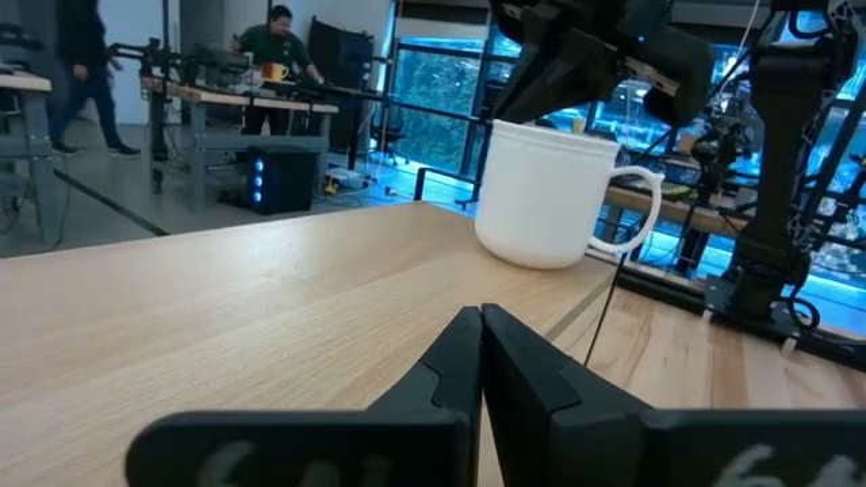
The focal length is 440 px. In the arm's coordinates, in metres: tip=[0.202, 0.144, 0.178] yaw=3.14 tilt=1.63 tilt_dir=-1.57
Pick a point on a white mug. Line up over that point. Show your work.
White mug: at (548, 175)
Going straight down, the gripper lands at: (439, 485)
Gap right in the picture: about 0.053 m
Gap up in the picture: about 0.164 m
Picture right, in the arm's axes = (cos(yaw), sin(yaw)) = (cos(3.14), sin(3.14)) = (-1.000, 0.002)
Picture up, in the arm's axes = (-sin(yaw), cos(yaw)) = (-0.002, -1.000)
Move = gap right * picture right + gap up * picture up = 0.053 * (-1.000, 0.002) + 0.164 * (-0.002, -1.000) = (-0.053, -0.164) m
New position = tip + move = (0.202, 0.144) + (-0.053, -0.164) = (0.149, -0.020) m
Length of the move = sqrt((-0.053)^2 + (-0.164)^2) = 0.172 m
Lined up before the move (within 0.02 m)? 0.172 >= 0.02, so no
